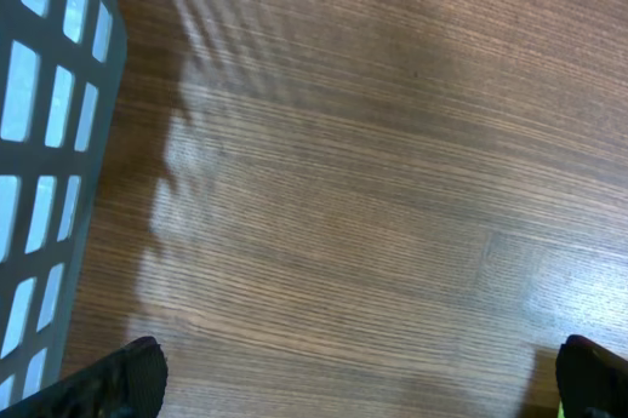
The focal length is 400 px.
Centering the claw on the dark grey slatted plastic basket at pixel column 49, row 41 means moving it ten centimetres left and seven centimetres up.
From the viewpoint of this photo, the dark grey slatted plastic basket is thirteen centimetres away.
